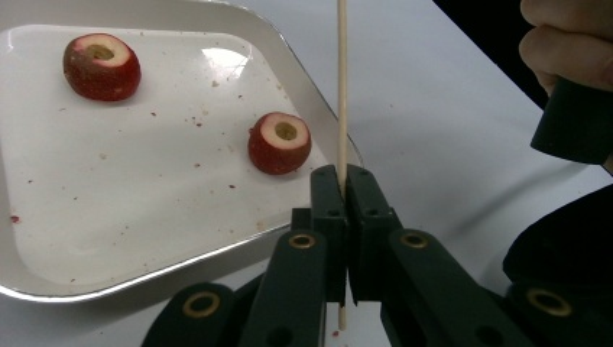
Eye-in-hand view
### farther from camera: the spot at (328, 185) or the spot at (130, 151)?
the spot at (130, 151)

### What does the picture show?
A dark gripper holds a thin wooden stick beside a white tray with two small red, round pieces of food that have hollowed tops.

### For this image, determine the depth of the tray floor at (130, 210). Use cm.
12.1 cm

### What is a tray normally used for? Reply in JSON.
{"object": "tray", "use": "holding or carrying items"}

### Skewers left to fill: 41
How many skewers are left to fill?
There are 41 skewers left to fill.

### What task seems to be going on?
Skewering the red food pieces

